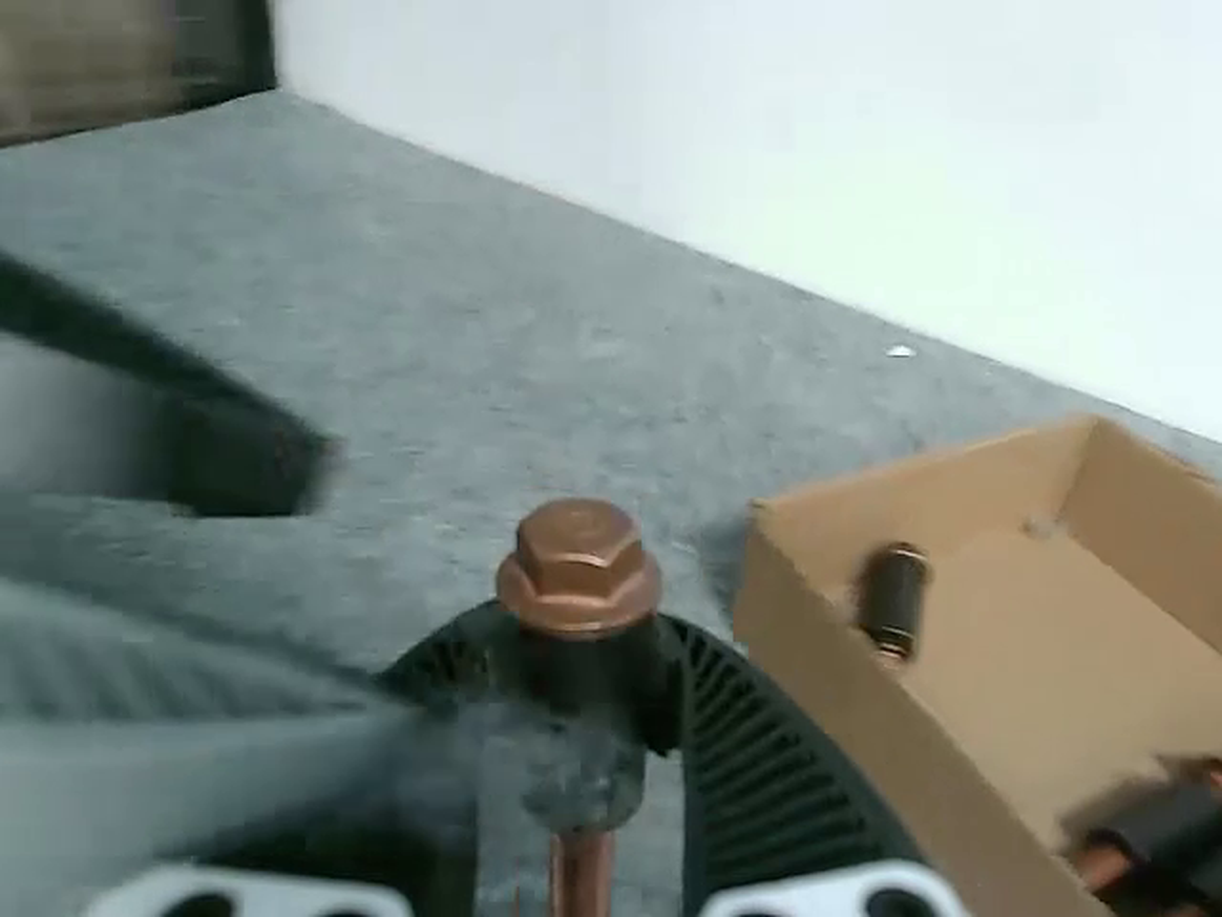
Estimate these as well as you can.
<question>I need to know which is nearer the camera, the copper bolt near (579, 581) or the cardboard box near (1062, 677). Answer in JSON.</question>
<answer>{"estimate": "copper bolt"}</answer>
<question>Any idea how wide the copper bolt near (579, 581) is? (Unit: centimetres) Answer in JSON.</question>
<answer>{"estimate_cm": 1.9}</answer>
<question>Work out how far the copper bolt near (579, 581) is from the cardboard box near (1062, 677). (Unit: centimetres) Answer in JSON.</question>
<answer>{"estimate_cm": 23.3}</answer>
